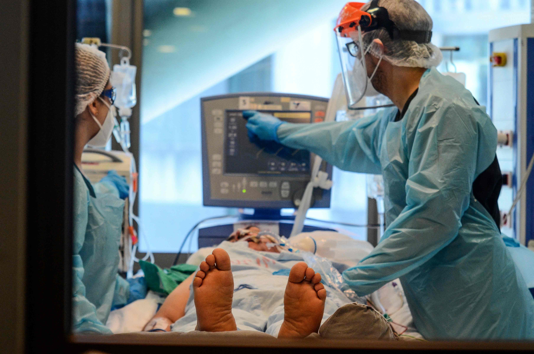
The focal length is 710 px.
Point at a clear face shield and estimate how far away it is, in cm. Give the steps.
Location: (353, 68)
Opposite edges: (355, 105), (358, 26)
Apparent span = sqrt((358 - 355)**2 + (105 - 26)**2) = 79 px
Physical span ~ 25.5 cm
Distance from the camera = focal length * physical span / apparent span = 710 * 25.5 / 79 = 229.2 cm
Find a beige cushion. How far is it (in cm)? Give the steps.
Location: (357, 324)
Opposite edges: (322, 323), (391, 326)
Apparent span = sqrt((391 - 322)**2 + (326 - 323)**2) = 69 px
Physical span ~ 15.9 cm
Distance from the camera = focal length * physical span / apparent span = 710 * 15.9 / 69 = 163.6 cm
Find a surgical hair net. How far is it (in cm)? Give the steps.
Location: (89, 75)
Opposite edges: (83, 111), (92, 46)
Apparent span = sqrt((92 - 83)**2 + (111 - 46)**2) = 66 px
Physical span ~ 18.9 cm
Distance from the camera = focal length * physical span / apparent span = 710 * 18.9 / 66 = 203.3 cm
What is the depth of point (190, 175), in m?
3.274
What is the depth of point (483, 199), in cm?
201.1
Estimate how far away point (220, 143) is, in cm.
280.9
